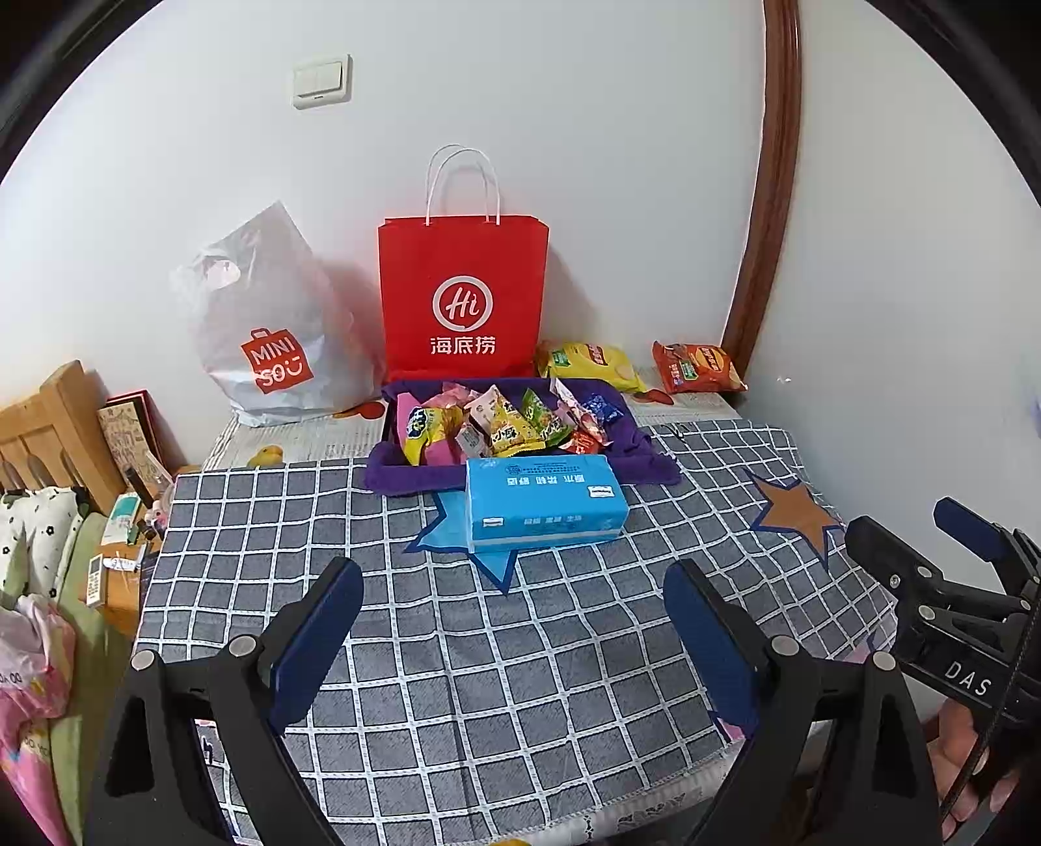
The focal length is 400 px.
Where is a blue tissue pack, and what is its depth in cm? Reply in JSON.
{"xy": [522, 500], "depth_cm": 37.6}
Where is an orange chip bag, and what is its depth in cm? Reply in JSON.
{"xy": [684, 365], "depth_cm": 69.5}
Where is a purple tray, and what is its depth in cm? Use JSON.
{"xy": [630, 456], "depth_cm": 50.6}
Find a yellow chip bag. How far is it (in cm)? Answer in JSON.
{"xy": [569, 359], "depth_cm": 64.8}
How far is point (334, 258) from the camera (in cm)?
53.6
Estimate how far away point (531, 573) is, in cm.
37.9
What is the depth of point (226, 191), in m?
0.405
